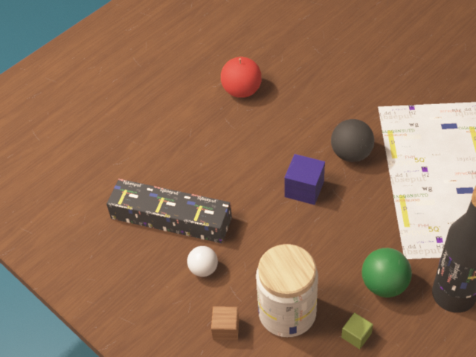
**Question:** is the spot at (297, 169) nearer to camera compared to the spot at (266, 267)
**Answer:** No.

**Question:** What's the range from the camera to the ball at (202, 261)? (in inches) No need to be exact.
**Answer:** I'd estimate 42 in.

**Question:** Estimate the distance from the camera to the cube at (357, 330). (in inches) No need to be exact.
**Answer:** Close to 40 in.

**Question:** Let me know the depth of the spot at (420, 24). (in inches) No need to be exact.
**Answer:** It's roughly 56 in from the lens.

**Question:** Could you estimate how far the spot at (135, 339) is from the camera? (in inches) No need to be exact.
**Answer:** The camera is 41 in from the spot at (135, 339).

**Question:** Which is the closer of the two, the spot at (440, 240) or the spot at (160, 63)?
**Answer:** The spot at (440, 240) is in front.

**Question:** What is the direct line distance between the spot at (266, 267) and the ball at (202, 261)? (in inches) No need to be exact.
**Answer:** 5 in or so.

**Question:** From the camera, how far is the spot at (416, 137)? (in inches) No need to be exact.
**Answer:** I'd estimate 49 in.

